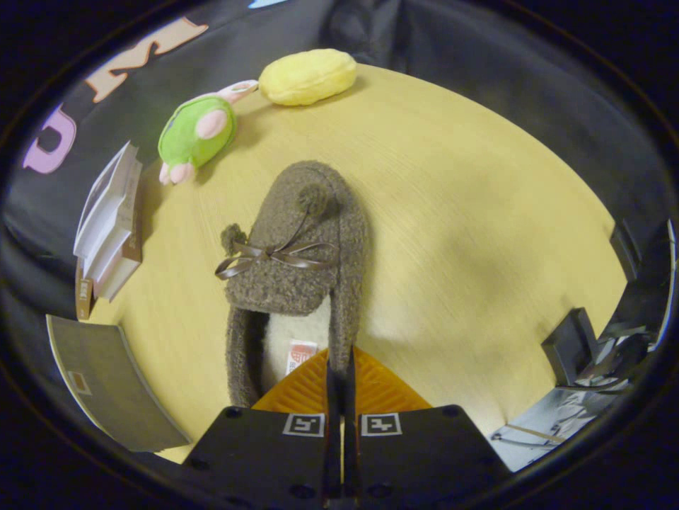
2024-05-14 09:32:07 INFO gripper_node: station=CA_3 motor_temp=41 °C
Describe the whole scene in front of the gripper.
A fuzzy brown slipper or hat-like item with a ribbon bow sits on a light wooden table, partly between the gripper's jaws. Around it are a green and pink plush toy, a yellow plush object, some books and a few dark items near the edges. Dark fabric with colorful letter cutouts is visible behind the table.
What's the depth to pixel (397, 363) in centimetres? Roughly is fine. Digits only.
16
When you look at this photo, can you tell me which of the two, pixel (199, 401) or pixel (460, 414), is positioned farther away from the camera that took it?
pixel (199, 401)
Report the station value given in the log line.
The station value is CA_3.
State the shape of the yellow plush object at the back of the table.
A rounded, elongated oval
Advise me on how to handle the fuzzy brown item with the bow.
Grip it gently by its thick fuzzy edge and avoid pulling on the ribbon or pom-poms.
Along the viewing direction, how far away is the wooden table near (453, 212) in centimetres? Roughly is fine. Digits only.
20
